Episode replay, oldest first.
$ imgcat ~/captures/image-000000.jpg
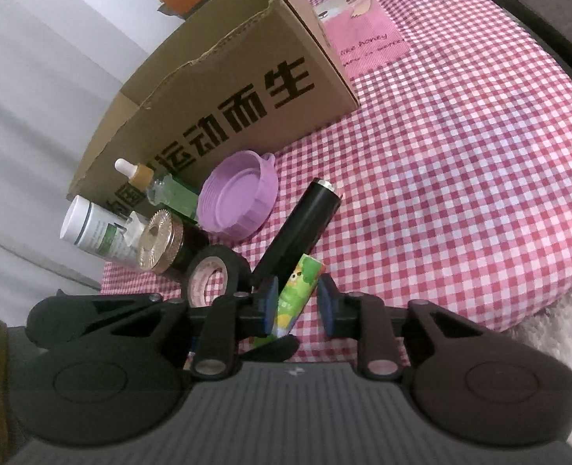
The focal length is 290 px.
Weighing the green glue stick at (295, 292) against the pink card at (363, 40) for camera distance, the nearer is the green glue stick.
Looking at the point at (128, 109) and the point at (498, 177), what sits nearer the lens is the point at (498, 177).
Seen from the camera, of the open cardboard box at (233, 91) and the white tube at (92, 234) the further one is the white tube.
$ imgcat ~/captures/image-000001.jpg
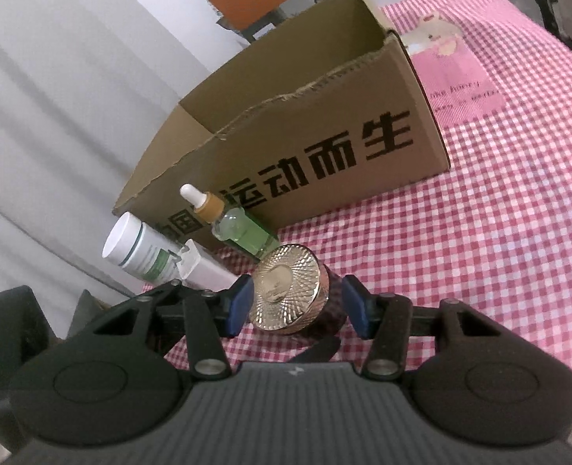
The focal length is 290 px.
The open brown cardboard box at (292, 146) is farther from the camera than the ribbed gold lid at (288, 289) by 3.9 centimetres.
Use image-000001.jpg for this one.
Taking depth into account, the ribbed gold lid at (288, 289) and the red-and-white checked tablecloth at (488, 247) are 11.8 centimetres apart.
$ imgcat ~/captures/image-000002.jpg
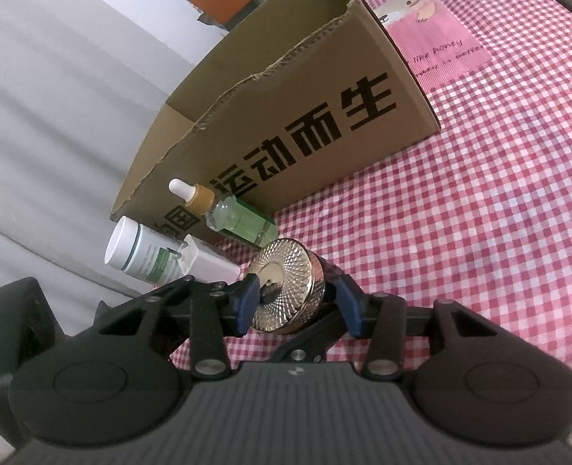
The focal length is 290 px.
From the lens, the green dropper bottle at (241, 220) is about 23.0 centimetres away.
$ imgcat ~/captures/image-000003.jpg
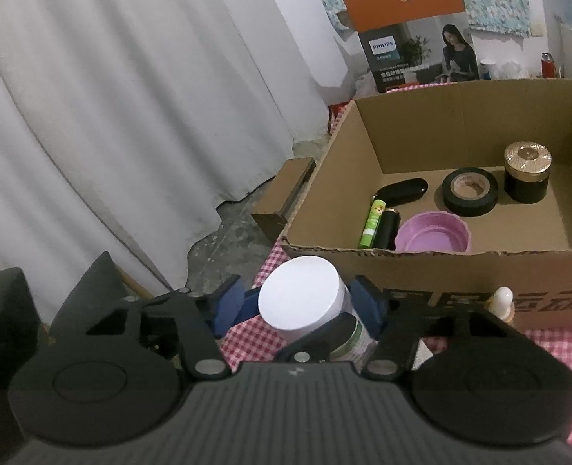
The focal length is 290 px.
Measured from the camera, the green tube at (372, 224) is 30.7 centimetres away.
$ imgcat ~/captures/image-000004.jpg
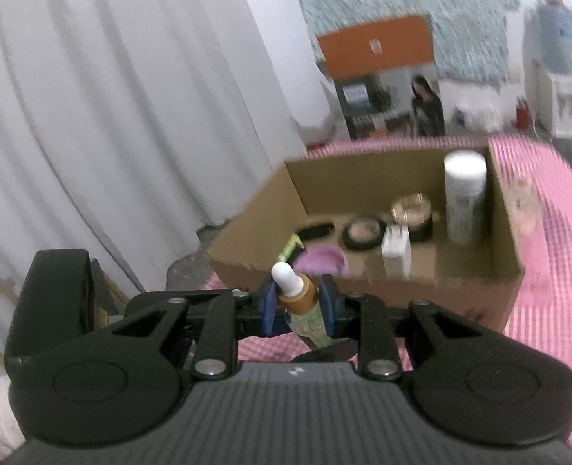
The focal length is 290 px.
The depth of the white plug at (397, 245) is 33.3 centimetres.
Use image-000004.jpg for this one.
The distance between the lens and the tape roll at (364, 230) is 43.6 centimetres.
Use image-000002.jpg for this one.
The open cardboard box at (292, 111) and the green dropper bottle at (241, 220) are 9.9 centimetres apart.
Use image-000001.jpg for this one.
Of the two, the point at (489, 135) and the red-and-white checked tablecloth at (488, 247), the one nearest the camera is the red-and-white checked tablecloth at (488, 247).
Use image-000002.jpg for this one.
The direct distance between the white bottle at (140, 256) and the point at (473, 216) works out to 26.8 centimetres.
